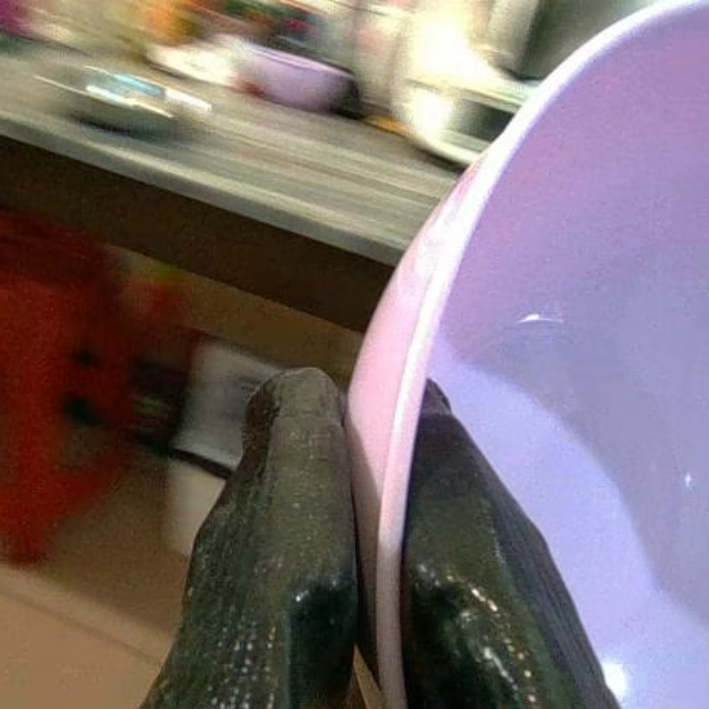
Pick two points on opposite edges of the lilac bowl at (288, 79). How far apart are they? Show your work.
Physical size ≈ 15.3 cm
Endpoints: (250, 68), (343, 95)
Size in pixels = sqrt((343 - 250)^2 + (95 - 68)^2) = 97 px
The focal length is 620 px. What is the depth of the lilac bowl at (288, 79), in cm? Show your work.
Distance from the camera = focal length * physical size / size in pixels = 620 * 15.3 / 97 = 97.8 cm
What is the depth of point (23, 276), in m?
0.851
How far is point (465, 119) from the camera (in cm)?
81.5
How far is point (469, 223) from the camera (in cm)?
6.4
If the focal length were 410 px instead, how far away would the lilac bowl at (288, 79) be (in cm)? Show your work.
Distance from the camera = focal length * physical size / size in pixels = 410 * 15.3 / 97 = 64.7 cm
